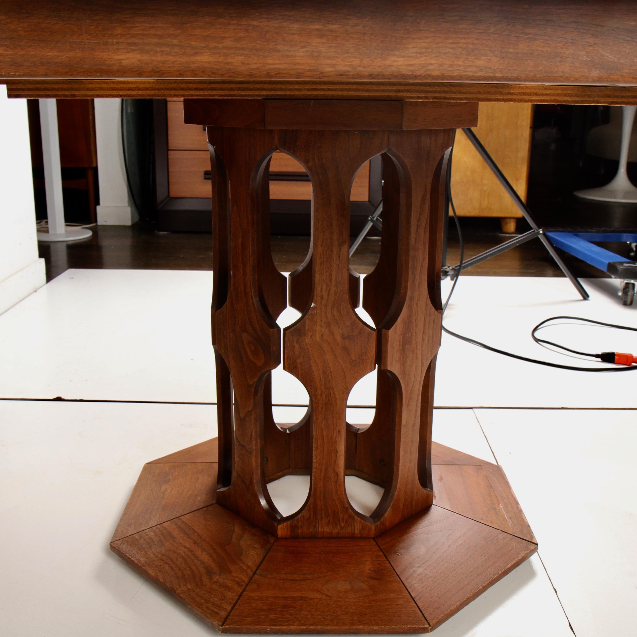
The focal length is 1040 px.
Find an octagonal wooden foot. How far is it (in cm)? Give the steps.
Location: (321, 565)
Edge pixels: (111, 546), (531, 553)
Apparent size = √((531 - 111)² + (553 - 546)²) = 420 px
Physical size ≈ 63.9 cm
Depth = focal length × physical size / apparent size = 1040 × 63.9 / 420 = 158.2 cm
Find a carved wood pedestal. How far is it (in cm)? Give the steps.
Location: (328, 355)
Edge pixels: (321, 630), (332, 103)
Apparent size = √((332 - 321)² + (630 - 103)²) = 527 px
Physical size ≈ 79.9 cm
Depth = focal length × physical size / apparent size = 1040 × 79.9 / 527 = 157.7 cm
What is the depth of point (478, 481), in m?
1.807
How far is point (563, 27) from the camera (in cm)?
114.8
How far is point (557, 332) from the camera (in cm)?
271.2
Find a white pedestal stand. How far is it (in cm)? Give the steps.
Location: (54, 178)
Edge pixels: (45, 99), (62, 241)
Apparent size = √((62 - 45)² + (241 - 99)²) = 143 px
Physical size ≈ 52.8 cm
Depth = focal length × physical size / apparent size = 1040 × 52.8 / 143 = 384.0 cm
